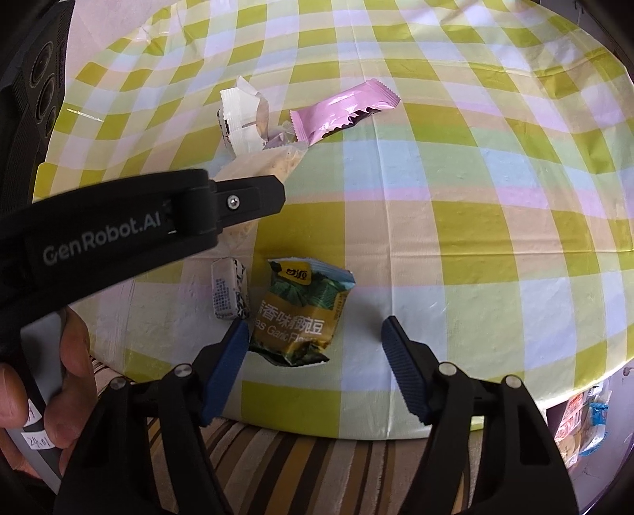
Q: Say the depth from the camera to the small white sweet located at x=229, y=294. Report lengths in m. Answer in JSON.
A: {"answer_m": 0.121}
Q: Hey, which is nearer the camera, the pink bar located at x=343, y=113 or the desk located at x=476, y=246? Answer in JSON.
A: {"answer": "desk"}
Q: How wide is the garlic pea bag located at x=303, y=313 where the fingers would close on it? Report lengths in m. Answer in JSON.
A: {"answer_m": 0.037}
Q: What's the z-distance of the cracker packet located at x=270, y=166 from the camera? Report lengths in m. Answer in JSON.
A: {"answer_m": 0.118}
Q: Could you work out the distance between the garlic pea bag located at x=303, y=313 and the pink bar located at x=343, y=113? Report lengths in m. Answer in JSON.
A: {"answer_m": 0.143}
